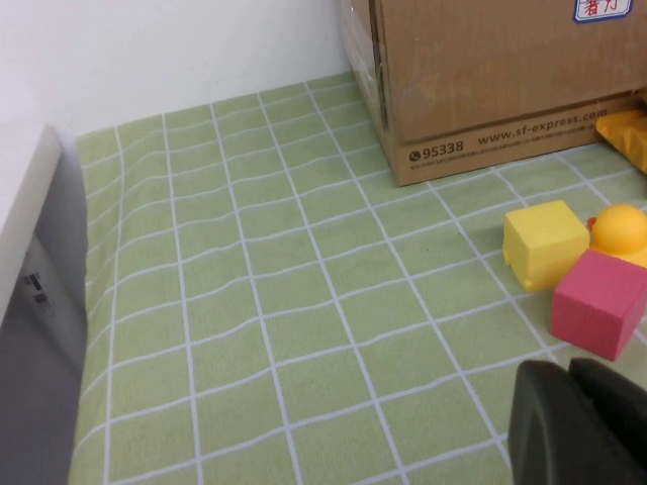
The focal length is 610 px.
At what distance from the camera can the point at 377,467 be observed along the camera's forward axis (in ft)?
1.005

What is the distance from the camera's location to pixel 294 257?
444mm

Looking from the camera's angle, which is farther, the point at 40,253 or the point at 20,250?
the point at 40,253

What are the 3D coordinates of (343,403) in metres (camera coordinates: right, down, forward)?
(0.013, 0.085, 0.338)

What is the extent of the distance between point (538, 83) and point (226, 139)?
0.980 ft

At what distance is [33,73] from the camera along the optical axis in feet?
2.017

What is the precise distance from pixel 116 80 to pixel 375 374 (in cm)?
44.8

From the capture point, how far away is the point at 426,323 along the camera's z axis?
1.225 feet

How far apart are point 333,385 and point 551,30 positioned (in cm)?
27.4

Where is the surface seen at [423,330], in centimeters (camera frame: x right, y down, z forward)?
(6.2, 4.8, 36.9)

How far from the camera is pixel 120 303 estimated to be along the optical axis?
438mm

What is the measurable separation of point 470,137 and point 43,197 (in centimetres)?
39.8

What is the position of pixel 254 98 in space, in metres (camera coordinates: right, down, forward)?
(-0.072, -0.166, 0.665)

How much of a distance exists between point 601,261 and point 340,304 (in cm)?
15.6

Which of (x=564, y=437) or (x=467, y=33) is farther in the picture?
(x=467, y=33)

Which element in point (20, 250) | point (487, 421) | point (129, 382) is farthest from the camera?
point (20, 250)

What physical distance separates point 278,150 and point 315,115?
0.223ft

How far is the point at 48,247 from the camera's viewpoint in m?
0.725

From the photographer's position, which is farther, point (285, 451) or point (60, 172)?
point (60, 172)

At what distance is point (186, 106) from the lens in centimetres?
66.8

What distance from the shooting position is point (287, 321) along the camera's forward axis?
39.4cm

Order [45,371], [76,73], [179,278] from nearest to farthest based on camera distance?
[179,278] → [76,73] → [45,371]

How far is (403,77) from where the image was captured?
0.415 m
